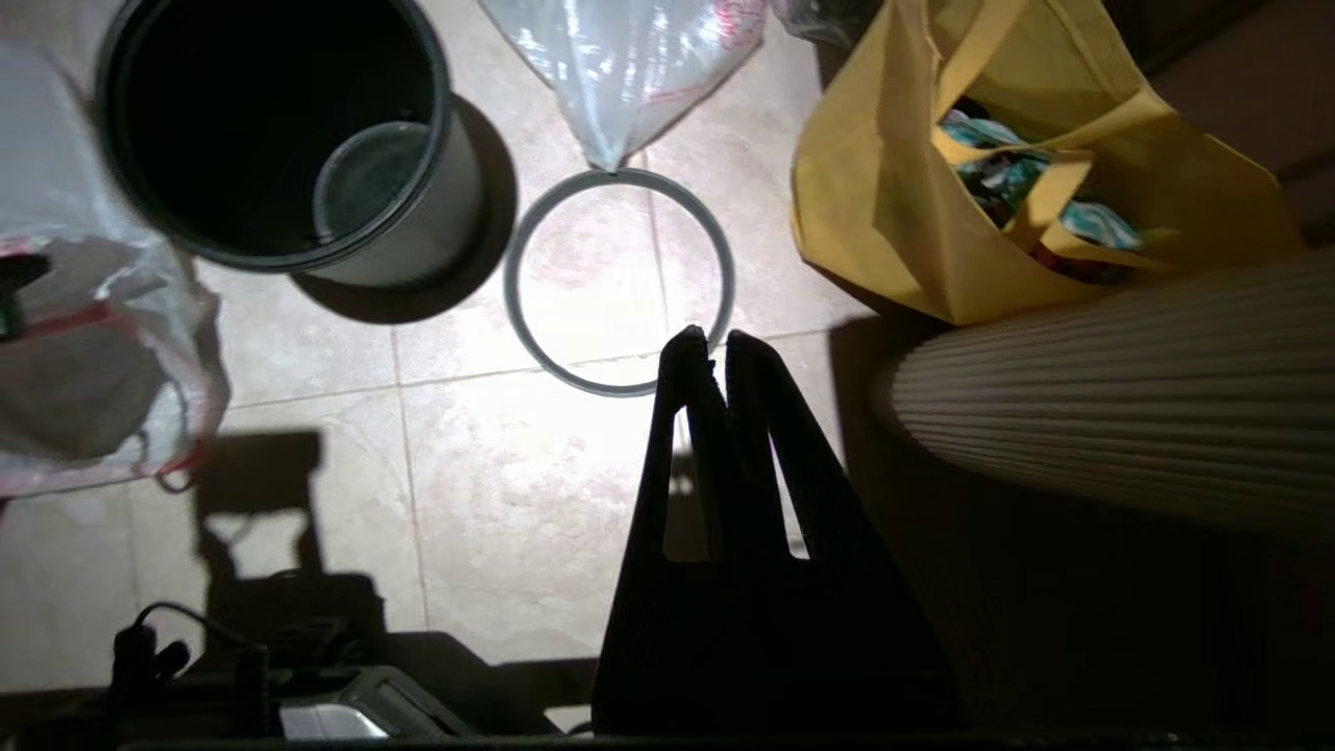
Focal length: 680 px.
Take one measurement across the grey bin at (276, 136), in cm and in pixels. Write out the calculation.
Real size ≈ 26.6 cm
Opposite edges: (101, 136), (447, 136)
Apparent size = 447 - 101 = 346 px
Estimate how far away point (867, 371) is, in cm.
75.0
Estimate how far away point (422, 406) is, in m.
0.728
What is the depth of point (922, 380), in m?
0.601
